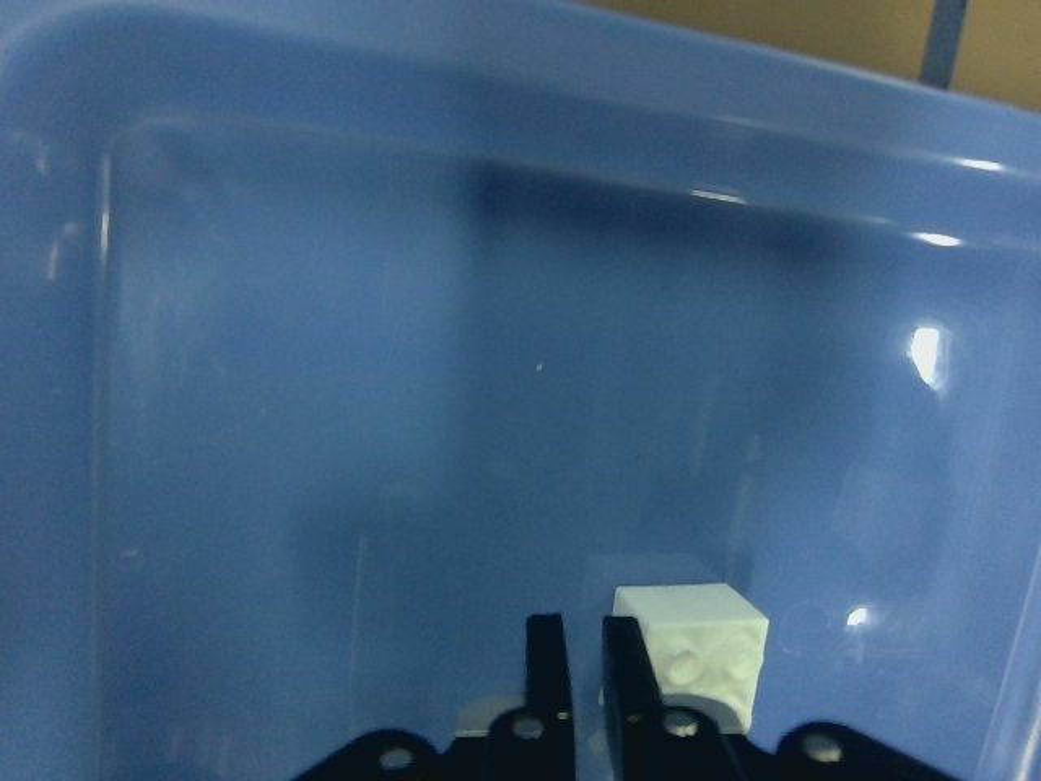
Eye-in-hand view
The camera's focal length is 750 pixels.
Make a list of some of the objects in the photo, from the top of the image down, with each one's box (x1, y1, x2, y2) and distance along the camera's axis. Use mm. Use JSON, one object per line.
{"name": "blue plastic bin", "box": [0, 0, 1041, 781], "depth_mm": 153}
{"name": "white cube", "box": [613, 584, 768, 732], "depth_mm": 170}

